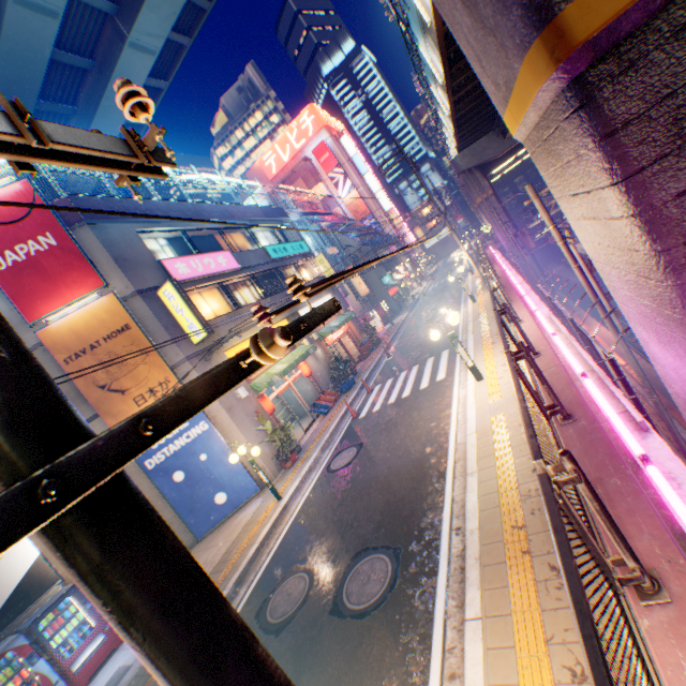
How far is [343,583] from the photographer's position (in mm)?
6461

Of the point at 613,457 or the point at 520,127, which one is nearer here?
the point at 613,457

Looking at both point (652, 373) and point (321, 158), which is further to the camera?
point (321, 158)

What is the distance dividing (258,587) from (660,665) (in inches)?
311

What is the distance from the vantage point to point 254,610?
7.36 m

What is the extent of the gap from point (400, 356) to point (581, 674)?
16.8 m

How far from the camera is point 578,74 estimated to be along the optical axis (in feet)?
10.1

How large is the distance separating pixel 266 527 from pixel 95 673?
509 centimetres

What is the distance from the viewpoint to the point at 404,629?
4.91m

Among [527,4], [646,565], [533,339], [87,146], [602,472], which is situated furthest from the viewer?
[533,339]

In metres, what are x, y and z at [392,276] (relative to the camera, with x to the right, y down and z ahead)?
(6.20, -8.33, 42.66)

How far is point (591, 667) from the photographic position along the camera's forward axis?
56.9 inches

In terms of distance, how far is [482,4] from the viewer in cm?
352

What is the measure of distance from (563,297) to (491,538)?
30.4 m

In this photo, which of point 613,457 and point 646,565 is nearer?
point 646,565

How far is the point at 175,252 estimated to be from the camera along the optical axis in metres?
16.0

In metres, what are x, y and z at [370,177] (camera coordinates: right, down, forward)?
(4.47, -27.07, 56.06)

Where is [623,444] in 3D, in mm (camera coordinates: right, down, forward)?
(4182, 1511, 5117)

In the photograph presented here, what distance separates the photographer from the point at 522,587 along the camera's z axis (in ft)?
13.9

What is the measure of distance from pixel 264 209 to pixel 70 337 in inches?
616

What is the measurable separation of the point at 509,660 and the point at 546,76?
19.4 feet

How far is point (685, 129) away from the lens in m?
2.93

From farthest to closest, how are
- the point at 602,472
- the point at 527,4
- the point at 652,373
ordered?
the point at 652,373, the point at 602,472, the point at 527,4
